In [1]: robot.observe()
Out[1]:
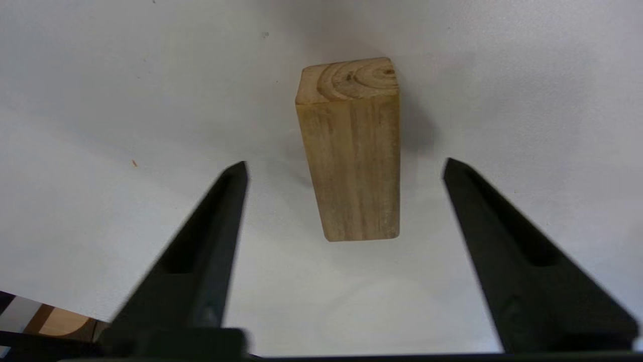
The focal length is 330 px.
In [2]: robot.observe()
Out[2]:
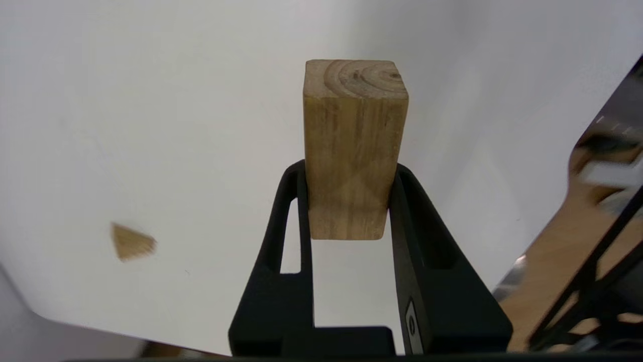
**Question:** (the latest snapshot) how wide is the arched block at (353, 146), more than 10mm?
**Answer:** Yes.

